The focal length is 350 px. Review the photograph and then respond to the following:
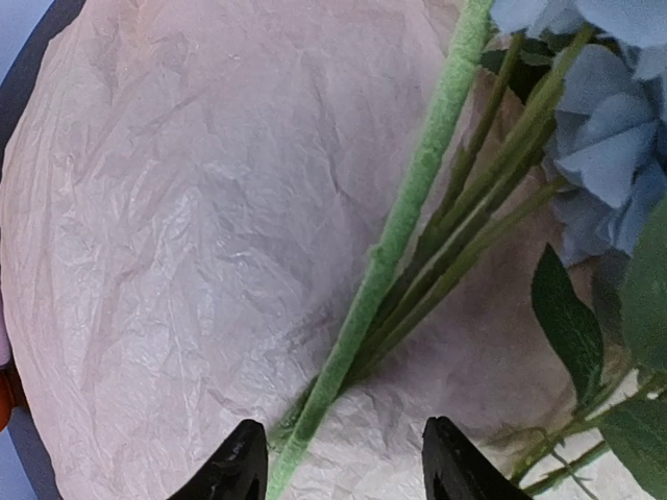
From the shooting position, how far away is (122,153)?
130 mm

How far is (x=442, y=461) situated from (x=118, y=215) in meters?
0.151

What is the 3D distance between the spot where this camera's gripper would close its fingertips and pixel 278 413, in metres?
0.036

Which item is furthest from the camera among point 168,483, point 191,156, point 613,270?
point 168,483

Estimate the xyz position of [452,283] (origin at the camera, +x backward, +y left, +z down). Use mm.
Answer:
(-91, -30, 10)

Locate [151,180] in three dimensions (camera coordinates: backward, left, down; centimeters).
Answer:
(-12.5, 7.4, -2.6)

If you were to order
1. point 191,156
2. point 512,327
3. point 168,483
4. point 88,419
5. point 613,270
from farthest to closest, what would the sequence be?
1. point 88,419
2. point 168,483
3. point 191,156
4. point 512,327
5. point 613,270

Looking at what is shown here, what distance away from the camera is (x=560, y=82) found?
61 millimetres

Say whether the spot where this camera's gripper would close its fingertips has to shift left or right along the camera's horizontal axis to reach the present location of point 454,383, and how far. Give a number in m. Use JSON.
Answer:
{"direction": "right", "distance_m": 0.033}

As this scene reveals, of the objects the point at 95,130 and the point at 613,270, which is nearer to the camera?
the point at 613,270

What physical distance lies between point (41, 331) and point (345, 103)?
0.807 feet

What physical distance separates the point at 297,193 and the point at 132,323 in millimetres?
102

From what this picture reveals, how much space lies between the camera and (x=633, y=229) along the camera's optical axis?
0.060m

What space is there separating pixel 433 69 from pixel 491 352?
87 millimetres

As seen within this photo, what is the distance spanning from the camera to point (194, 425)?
0.140 metres

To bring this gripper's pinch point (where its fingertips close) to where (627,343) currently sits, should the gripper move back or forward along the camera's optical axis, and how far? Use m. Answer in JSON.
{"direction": "back", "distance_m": 0.038}

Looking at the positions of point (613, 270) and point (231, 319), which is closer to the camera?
point (613, 270)

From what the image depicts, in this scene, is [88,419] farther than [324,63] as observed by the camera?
Yes

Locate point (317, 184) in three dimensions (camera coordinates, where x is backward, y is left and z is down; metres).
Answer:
(-0.108, 0.007, -0.019)

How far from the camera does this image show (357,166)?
4.13 inches

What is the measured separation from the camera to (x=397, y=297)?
9.5cm

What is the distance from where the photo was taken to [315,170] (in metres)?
0.108

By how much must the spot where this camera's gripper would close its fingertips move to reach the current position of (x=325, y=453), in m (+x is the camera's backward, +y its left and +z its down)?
(-0.019, 0.006, 0.019)

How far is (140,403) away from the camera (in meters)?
0.153

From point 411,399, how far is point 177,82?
145 millimetres

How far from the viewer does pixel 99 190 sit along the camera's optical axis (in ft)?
0.443

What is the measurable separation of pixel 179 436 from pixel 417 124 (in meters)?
0.172
